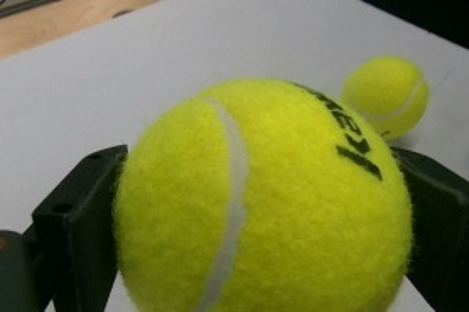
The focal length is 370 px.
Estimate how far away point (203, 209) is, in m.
0.069
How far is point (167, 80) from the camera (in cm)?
33.4
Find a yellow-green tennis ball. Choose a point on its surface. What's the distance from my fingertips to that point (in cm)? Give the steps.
Where the fingertips would meet: pixel (245, 186), depth ≈ 10.8 cm
Yellow-green tennis ball: pixel (262, 211), depth ≈ 6.6 cm
Forward = object depth − fingertip depth = 6.6 − 10.8 = -4.2 cm
Right of the fingertips ≈ 0.1 cm
Down from the fingertips ≈ 0.6 cm
Distance = √(forward² + right² + down²) = √((-4.2)² + 0.1² + 0.6²) = 4.2 cm
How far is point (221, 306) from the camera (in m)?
0.070
